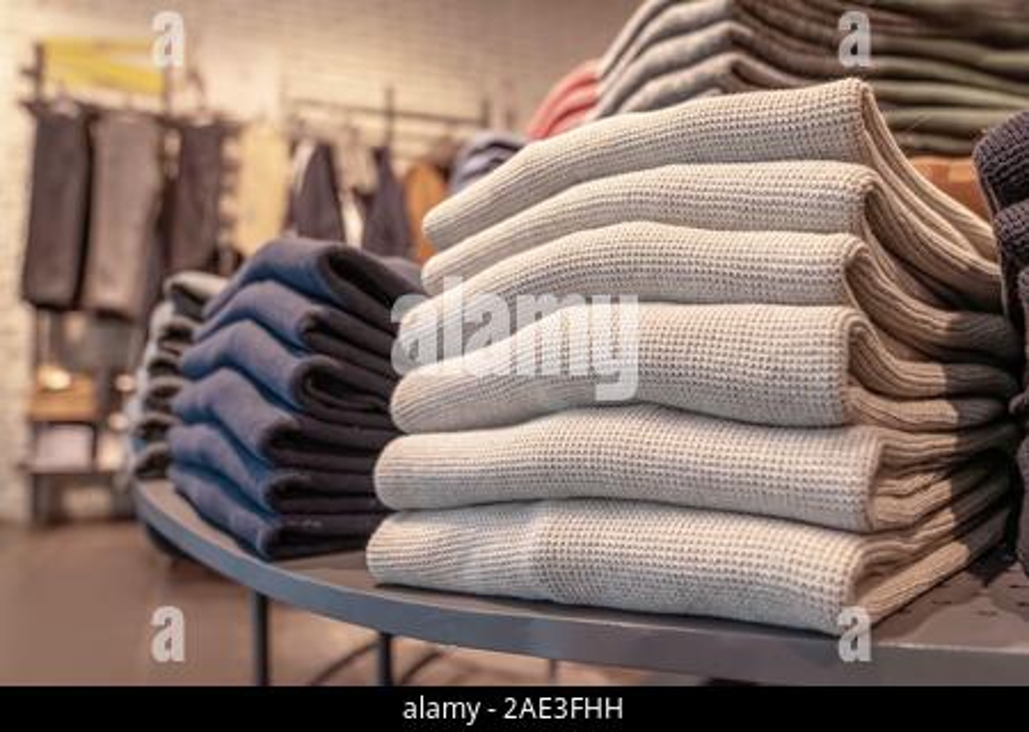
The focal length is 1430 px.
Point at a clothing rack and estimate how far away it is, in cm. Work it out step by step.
Pixel: (58, 321)
Endpoints: (49, 522), (90, 88)
Size in the image = sqrt((90 - 49)**2 + (522 - 88)**2) = 436 px
Actual size ~ 147.4 cm
Depth = focal length * actual size / size in the image = 1430 * 147.4 / 436 = 483.4 cm
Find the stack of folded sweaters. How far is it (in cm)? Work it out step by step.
Pixel: (726, 364)
Endpoints: (383, 456), (1000, 314)
Size in the image = sqrt((1000 - 383)**2 + (456 - 314)**2) = 633 px
Actual size ~ 43.6 cm
Depth = focal length * actual size / size in the image = 1430 * 43.6 / 633 = 98.5 cm
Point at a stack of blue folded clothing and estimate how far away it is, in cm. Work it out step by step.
Pixel: (291, 399)
Endpoints: (259, 552), (325, 243)
Size in the image = sqrt((325 - 259)**2 + (552 - 243)**2) = 316 px
Actual size ~ 28.1 cm
Depth = focal length * actual size / size in the image = 1430 * 28.1 / 316 = 127.2 cm
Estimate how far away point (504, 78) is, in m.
5.778
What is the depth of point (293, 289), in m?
1.309
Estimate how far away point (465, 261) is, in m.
1.147
